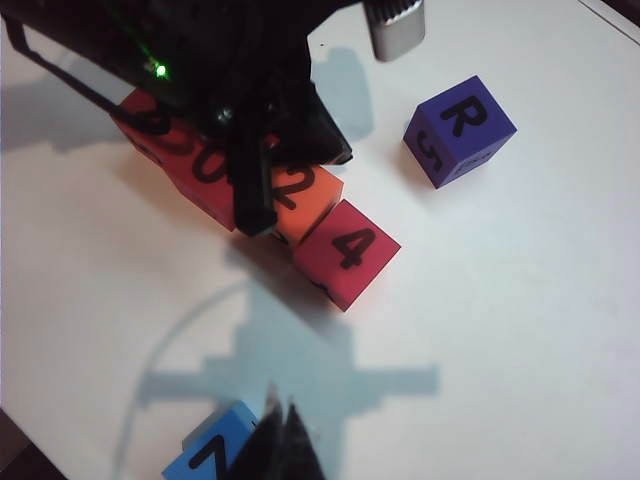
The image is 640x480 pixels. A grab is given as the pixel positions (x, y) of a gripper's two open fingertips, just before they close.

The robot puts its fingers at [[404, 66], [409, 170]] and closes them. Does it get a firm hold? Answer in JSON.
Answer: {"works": false, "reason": "slips"}

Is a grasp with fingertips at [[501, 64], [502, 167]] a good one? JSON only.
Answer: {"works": false, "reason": "slips"}

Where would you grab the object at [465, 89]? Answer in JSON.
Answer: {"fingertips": [[445, 191], [449, 86]]}

